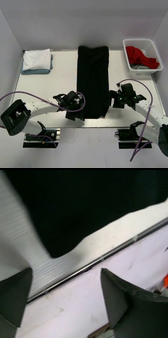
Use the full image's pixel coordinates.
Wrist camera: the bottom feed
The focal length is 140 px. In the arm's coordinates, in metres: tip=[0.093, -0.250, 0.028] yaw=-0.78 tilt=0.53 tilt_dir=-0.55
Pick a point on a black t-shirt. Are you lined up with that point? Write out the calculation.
Black t-shirt: pixel (83, 205)
Going straight down, the gripper lands at: (58, 261)
Error right in the picture ~ 0.027 m
Error up in the picture ~ 0.063 m
Picture right, in the arm's axes = (cos(yaw), sin(yaw)) = (cos(-0.78), sin(-0.78)) = (0.711, -0.703)
Picture up, in the arm's axes = (-sin(yaw), cos(yaw)) = (0.703, 0.711)
Move = error right * picture right + error up * picture up = 0.027 * (0.711, -0.703) + 0.063 * (0.703, 0.711) = (0.063, 0.026) m
Target = tip + move = (0.093, -0.250) + (0.063, 0.026) = (0.156, -0.224) m
Distance to move = sqrt(0.063**2 + 0.026**2) = 0.068 m
Lined up (within 0.02 m)? 0.068 >= 0.02, so no
